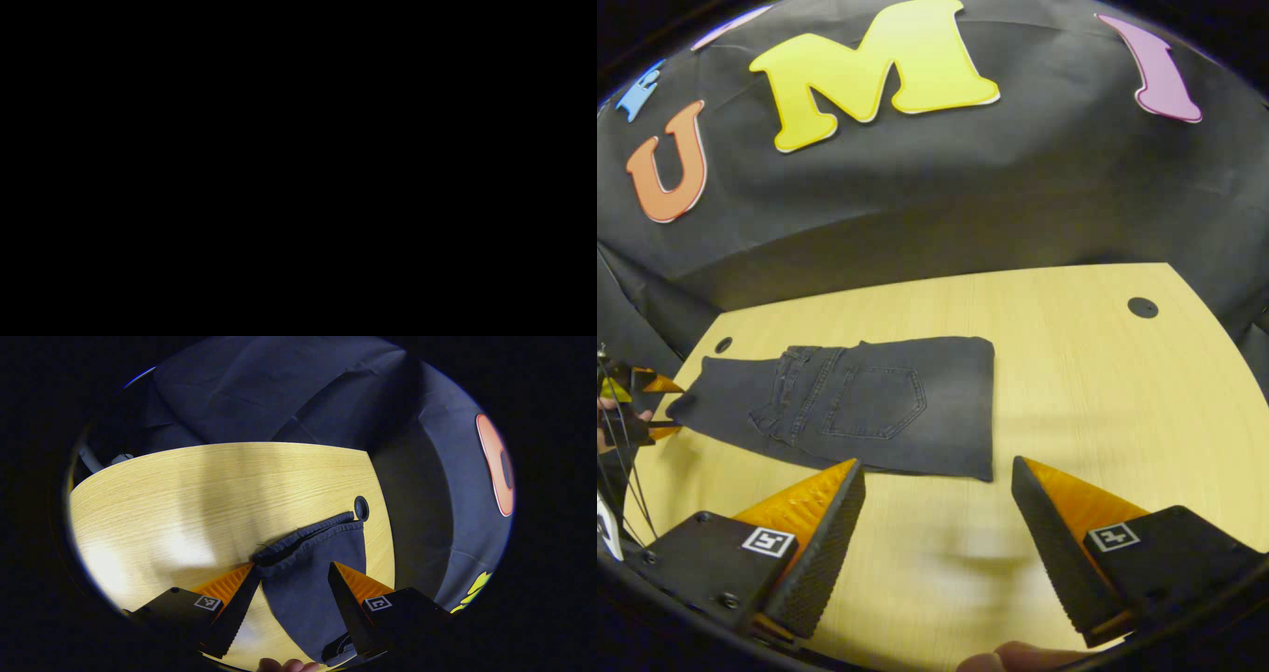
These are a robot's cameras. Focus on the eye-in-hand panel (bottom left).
Prompt: Tell me how far into the scene the point at <266, 586> sits, measured from the camera. (Unit: inches) Return JSON.
Response: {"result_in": 5.7}

Prompt: Tell me how far into the scene the point at <363, 607> sits, measured from the camera. (Unit: inches) Return JSON.
Response: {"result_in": 2.5}

Prompt: Tell me how far into the scene the point at <326, 418> sits, measured from the camera. (Unit: inches) Return JSON.
Response: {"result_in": 14.7}

Prompt: Tell me how far into the scene the point at <293, 573> sits, measured from the camera. (Unit: inches) Return JSON.
Response: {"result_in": 6.4}

Prompt: Tell me how far into the scene the point at <290, 590> sits, measured from the camera. (Unit: inches) Return JSON.
Response: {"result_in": 6.1}

Prompt: Tell me how far into the scene the point at <264, 544> sits, measured from the camera. (Unit: inches) Return JSON.
Response: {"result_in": 6.3}

Prompt: How far does the camera sit from the point at <412, 518>? (Unit: inches) Return JSON.
Response: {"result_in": 11.7}

